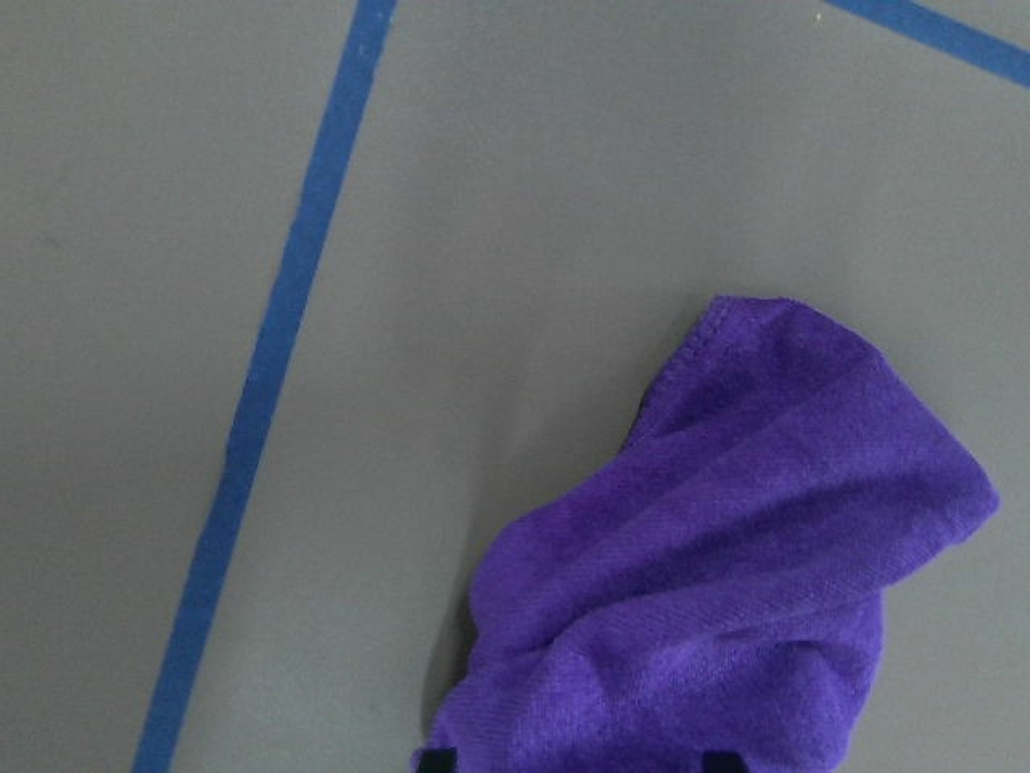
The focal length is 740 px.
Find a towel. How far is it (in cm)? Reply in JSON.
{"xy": [678, 615], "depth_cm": 16.9}
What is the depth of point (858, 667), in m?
0.191
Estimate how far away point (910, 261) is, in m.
0.231
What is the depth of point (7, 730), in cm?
20.6
